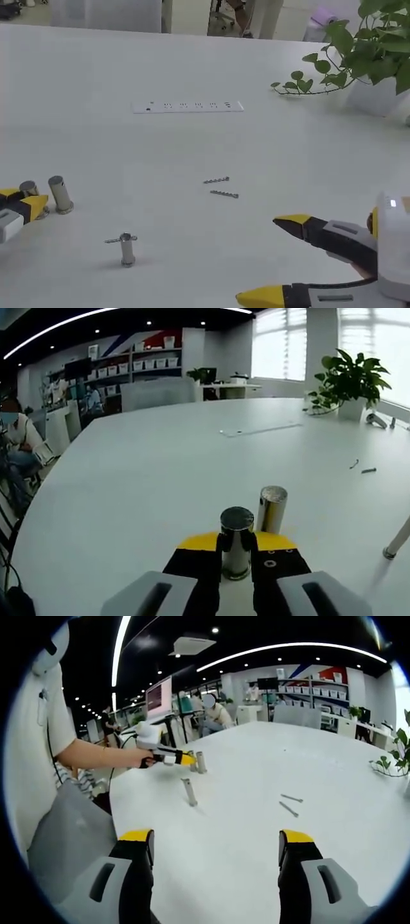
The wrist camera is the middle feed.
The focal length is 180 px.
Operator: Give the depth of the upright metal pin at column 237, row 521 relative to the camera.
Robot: 9.9 cm
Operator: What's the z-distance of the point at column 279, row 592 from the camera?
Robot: 4.7 cm
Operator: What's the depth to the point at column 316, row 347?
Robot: 194.1 cm
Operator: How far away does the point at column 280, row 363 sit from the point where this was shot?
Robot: 289.1 cm
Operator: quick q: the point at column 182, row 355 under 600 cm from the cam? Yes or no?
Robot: yes
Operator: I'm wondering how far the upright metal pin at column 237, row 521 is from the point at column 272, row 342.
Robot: 404.2 cm
